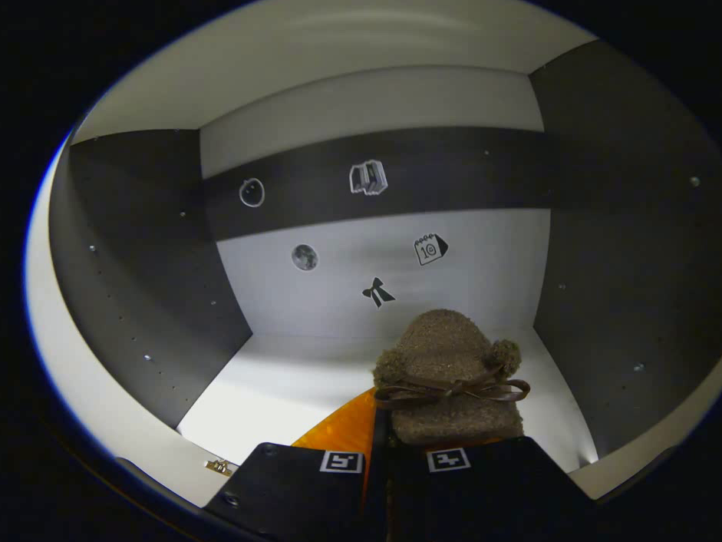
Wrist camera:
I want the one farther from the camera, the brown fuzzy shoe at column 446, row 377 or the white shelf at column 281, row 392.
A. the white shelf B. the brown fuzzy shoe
A
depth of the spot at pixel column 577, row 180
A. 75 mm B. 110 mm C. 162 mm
C
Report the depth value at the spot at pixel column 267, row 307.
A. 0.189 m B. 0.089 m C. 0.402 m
C
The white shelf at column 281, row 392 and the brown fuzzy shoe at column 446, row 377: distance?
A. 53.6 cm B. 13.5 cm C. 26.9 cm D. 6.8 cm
C
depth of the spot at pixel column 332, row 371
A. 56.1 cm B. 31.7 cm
B
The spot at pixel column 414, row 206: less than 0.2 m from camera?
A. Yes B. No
B
